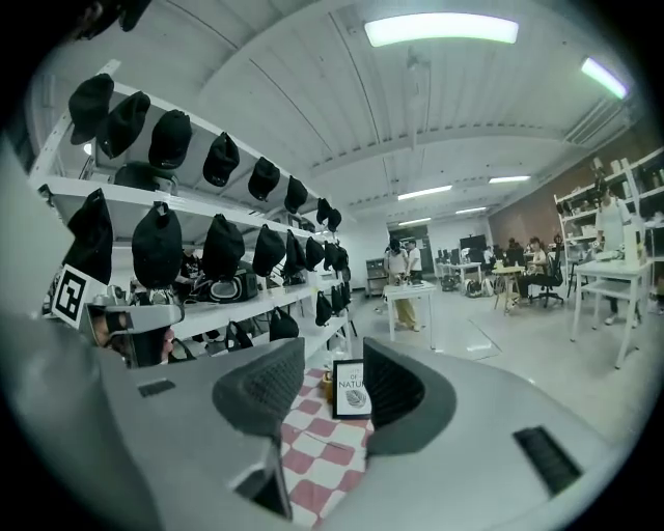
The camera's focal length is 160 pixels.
Is pixel 332,249 farther from the camera than pixel 261,225, or is it the other way around?
a: pixel 261,225 b: pixel 332,249
Answer: b
What is the depth value of pixel 366,294?
a: 4.92 metres b: 8.72 metres
Answer: a
From the camera's point of view, how much farther is pixel 244,206 than pixel 250,227?
a: 0.38 metres b: 0.95 metres c: 0.24 metres d: 0.60 metres
Answer: d
If I'm looking through this camera, how far away is pixel 237,151?
a: 0.84 metres b: 0.54 metres c: 1.33 metres
Answer: b
how far is pixel 244,206 from pixel 261,225 in real life
a: 0.46 metres b: 2.70 metres c: 1.50 metres d: 0.83 metres
Answer: d
Find the distance between pixel 334,211 and the camera.
a: 0.96 metres b: 1.55 metres
Answer: b
Please determine how far apart pixel 250,227 and pixel 366,294 are.
a: 3.08 metres b: 4.64 metres c: 6.99 metres
Answer: b
